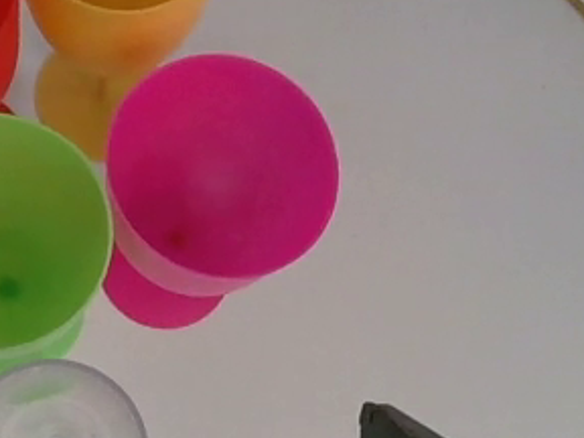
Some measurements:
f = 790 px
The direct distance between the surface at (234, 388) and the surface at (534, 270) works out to 19.6 centimetres.
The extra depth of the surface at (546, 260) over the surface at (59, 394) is 29.5 centimetres.
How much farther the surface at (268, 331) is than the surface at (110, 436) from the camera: 23.5 centimetres.
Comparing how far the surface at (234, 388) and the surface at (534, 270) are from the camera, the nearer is the surface at (234, 388).
